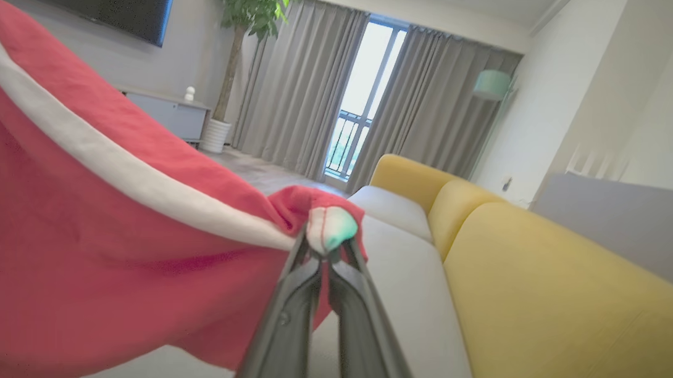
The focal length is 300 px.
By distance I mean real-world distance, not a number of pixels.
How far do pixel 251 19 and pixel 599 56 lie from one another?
2.883 metres

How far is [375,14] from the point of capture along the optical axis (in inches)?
137.73

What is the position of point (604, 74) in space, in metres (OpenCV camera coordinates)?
(1.277, -0.549, 1.482)

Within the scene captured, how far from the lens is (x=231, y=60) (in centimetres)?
324.0

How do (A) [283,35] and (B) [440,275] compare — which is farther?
(A) [283,35]

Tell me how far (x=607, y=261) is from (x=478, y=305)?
0.346m

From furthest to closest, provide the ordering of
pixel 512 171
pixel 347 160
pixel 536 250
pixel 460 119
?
1. pixel 347 160
2. pixel 460 119
3. pixel 512 171
4. pixel 536 250

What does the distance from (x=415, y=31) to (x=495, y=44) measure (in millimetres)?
848

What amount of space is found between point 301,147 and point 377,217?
241.7 cm

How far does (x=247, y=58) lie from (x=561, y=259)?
382.1cm

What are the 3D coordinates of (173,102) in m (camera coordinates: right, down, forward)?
(-1.354, -0.726, 2.485)

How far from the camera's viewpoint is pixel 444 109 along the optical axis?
3454mm

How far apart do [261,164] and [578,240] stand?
3293 millimetres

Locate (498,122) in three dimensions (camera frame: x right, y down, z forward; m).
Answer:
(1.627, -0.669, 3.148)

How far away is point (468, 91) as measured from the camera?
3396 millimetres

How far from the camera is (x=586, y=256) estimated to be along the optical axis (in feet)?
2.108

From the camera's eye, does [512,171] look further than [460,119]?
No

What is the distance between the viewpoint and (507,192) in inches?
80.42

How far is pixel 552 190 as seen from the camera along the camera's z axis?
148.2cm

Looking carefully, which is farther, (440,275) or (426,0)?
(426,0)

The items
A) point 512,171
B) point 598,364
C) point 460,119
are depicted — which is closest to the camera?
point 598,364

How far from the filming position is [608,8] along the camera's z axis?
1.622m

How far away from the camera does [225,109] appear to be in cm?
337.3
